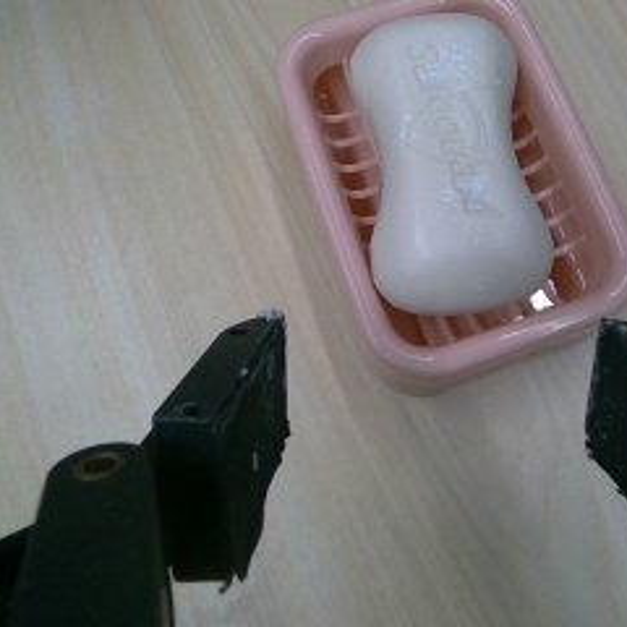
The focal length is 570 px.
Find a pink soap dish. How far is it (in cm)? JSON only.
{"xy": [427, 351], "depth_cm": 15.5}
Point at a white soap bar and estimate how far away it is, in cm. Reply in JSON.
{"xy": [463, 246], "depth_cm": 14.8}
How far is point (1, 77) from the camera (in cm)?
21.6
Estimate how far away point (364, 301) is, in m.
0.161
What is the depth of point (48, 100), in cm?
21.4
